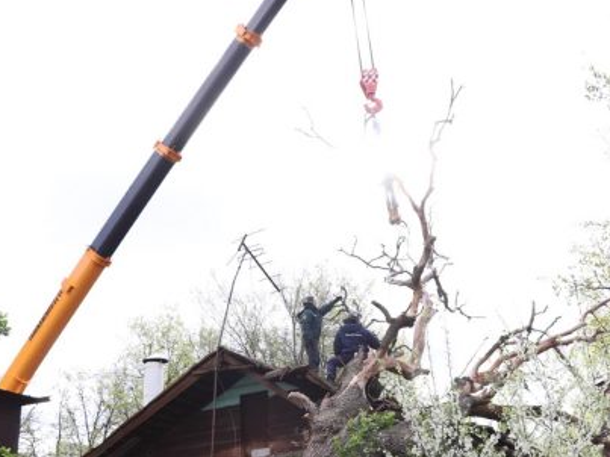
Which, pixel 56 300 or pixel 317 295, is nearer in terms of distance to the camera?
pixel 56 300

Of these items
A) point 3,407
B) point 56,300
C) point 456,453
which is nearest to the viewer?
point 456,453

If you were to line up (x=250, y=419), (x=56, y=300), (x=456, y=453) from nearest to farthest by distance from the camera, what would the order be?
(x=456, y=453)
(x=56, y=300)
(x=250, y=419)

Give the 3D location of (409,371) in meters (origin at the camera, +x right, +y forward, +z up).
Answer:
(1.55, 9.96, -2.12)

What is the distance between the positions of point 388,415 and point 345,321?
9.27 ft

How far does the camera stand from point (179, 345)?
33.3 meters

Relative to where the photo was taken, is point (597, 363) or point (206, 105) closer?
point (597, 363)

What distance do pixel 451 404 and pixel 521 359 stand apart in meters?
1.56

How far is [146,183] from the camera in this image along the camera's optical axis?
36.9 feet

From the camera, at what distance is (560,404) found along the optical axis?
740 centimetres

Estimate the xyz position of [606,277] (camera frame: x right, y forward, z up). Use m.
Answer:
(6.89, 15.22, -1.13)

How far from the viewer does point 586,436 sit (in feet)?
23.2

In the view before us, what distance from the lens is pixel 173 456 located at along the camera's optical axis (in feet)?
45.1

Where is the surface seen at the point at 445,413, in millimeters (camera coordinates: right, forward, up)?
(1676, 7944, -2208)

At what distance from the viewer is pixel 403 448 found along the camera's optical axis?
8.82 metres

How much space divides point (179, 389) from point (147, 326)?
22.4 metres

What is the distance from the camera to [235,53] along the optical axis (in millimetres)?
12163

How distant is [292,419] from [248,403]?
115 centimetres

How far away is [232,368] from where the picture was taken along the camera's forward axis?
40.6ft

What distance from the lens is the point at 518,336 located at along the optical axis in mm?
8642

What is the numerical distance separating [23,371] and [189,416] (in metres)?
4.57

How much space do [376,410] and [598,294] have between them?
23.5 ft
